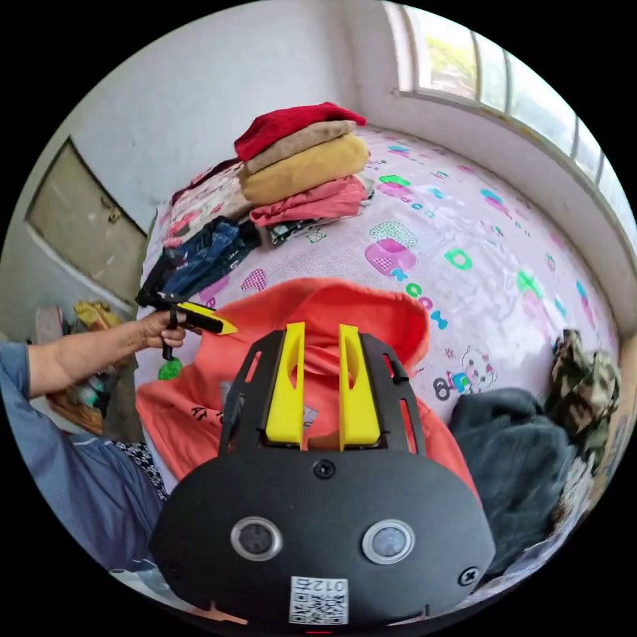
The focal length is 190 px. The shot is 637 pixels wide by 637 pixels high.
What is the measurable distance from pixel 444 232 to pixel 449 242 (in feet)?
0.18

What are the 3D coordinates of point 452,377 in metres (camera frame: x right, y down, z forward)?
(0.343, 0.135, 0.390)

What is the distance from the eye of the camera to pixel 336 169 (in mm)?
498

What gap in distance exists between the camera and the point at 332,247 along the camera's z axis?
618mm

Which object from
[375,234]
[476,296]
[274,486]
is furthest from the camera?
[375,234]

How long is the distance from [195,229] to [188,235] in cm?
7.0

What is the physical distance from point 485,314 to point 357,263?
441 mm

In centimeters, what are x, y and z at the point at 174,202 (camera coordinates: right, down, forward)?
(-133.9, -113.2, 119.7)

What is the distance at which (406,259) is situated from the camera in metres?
0.55

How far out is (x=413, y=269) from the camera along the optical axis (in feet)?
1.75

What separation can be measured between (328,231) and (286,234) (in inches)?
6.26

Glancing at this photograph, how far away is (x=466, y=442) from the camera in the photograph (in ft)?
0.90

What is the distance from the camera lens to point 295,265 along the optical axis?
0.61 meters

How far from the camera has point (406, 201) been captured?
677mm

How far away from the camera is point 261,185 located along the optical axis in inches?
19.41

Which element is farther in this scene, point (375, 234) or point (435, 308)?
point (375, 234)

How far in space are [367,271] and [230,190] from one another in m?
1.07

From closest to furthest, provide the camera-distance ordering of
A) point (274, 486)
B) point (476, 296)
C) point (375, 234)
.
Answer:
1. point (274, 486)
2. point (476, 296)
3. point (375, 234)

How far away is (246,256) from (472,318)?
2.673ft

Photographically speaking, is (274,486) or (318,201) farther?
(318,201)

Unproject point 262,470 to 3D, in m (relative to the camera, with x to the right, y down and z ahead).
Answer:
(-0.016, 0.043, 0.043)

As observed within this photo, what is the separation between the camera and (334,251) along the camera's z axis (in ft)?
2.00

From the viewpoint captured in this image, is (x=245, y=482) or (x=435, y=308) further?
(x=435, y=308)
